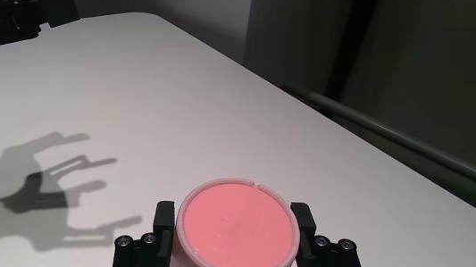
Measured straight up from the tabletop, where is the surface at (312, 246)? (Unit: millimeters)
107 millimetres
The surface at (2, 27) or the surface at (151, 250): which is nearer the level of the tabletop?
The surface at (151, 250)
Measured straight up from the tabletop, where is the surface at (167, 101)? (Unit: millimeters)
0 millimetres
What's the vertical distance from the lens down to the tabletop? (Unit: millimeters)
232 millimetres
